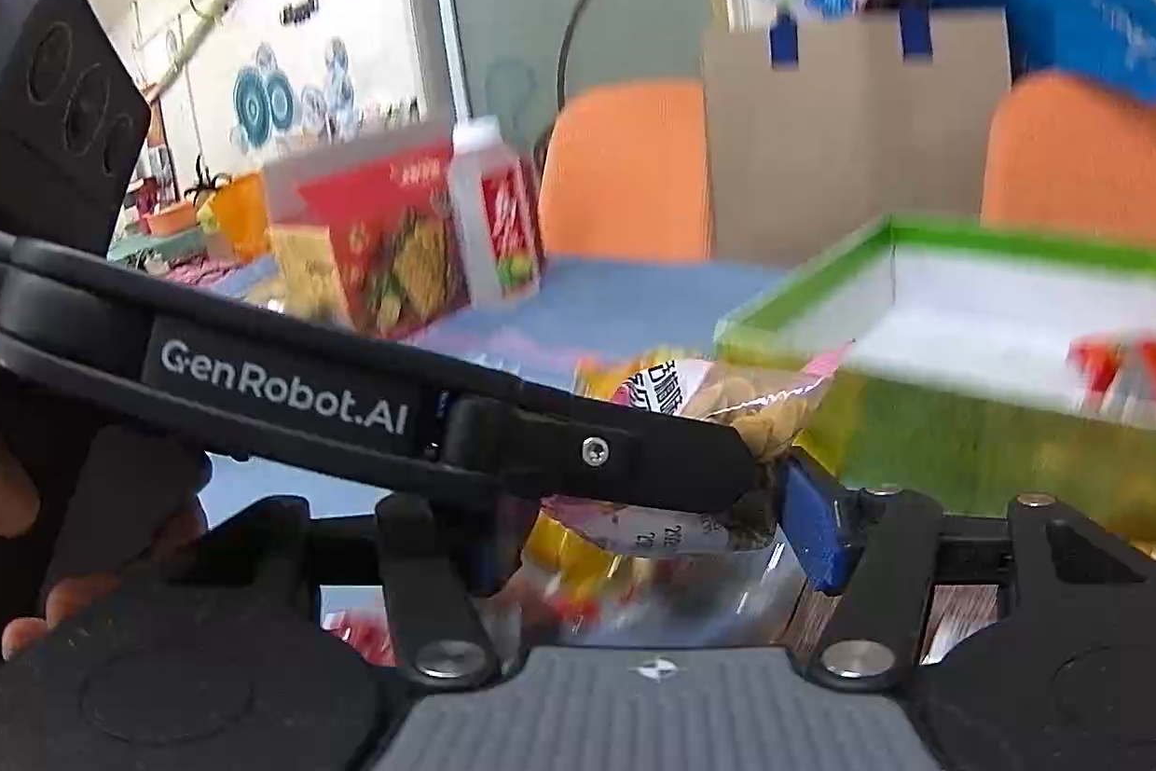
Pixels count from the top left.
### Find the depth of the green box.
I'd estimate 23.9 centimeters.

### How much length does the bottle have?
About 15.4 centimeters, I think.

